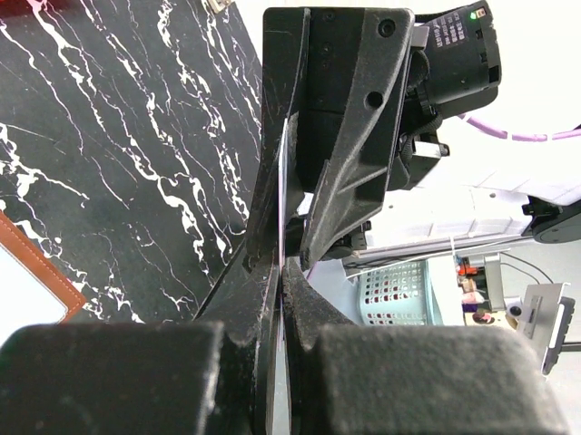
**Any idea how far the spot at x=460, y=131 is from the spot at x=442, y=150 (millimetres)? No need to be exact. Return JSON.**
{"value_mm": 49}

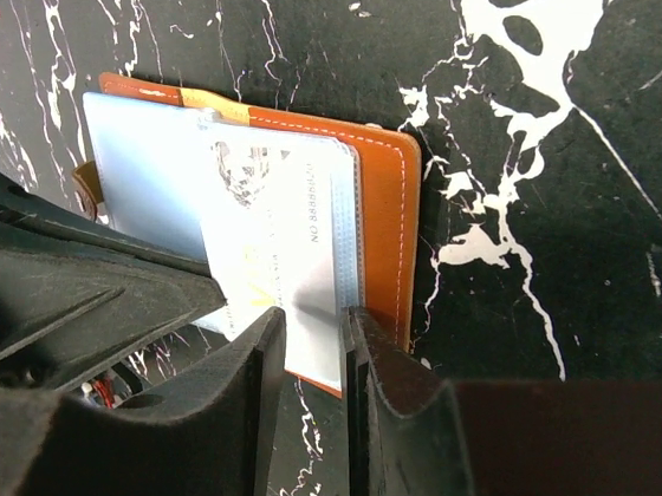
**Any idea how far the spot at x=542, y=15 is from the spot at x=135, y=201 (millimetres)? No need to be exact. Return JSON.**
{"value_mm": 162}

